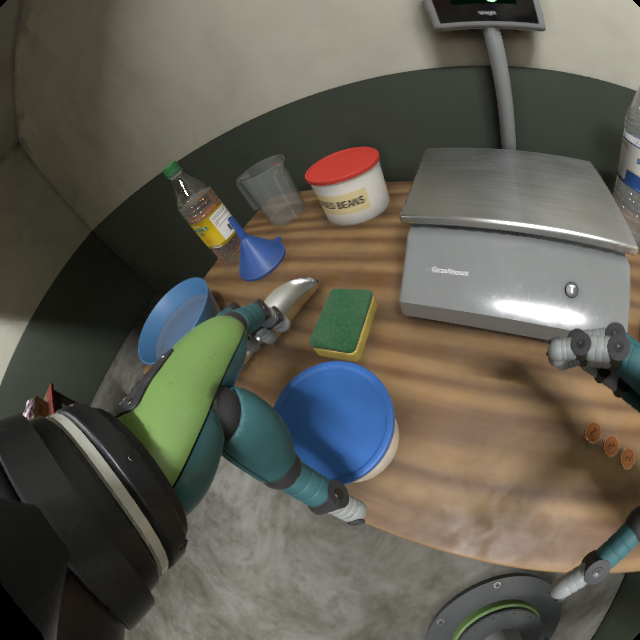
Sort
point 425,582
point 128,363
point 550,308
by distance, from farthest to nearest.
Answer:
point 128,363 → point 425,582 → point 550,308

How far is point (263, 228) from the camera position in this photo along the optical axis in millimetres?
657

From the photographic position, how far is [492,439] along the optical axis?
22.0cm

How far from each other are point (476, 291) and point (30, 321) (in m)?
3.285

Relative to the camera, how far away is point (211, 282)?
1.992ft

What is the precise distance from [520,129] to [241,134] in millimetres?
671

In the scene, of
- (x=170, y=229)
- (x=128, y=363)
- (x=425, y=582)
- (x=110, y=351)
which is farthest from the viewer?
(x=110, y=351)

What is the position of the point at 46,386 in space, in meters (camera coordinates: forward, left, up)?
(1.720, 2.867, -0.697)

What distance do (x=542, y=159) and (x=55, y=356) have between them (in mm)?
3519

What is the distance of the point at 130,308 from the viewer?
8.364 feet

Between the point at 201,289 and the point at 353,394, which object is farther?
the point at 201,289

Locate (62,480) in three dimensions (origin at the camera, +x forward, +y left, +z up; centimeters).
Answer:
(2.8, 5.0, -3.1)

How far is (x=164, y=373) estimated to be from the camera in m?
0.084

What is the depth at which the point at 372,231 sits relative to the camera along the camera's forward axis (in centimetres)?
47.8

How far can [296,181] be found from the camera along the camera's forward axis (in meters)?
0.688

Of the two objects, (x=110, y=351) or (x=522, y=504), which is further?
(x=110, y=351)

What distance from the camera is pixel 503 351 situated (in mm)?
266

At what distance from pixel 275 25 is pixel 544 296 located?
0.661m

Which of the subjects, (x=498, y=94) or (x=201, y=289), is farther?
(x=201, y=289)

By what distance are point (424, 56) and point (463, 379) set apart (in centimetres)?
52.8

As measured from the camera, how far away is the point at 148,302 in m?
2.735

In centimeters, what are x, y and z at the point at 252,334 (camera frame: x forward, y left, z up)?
(21.7, 5.6, -1.2)

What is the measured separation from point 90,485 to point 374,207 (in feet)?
1.764
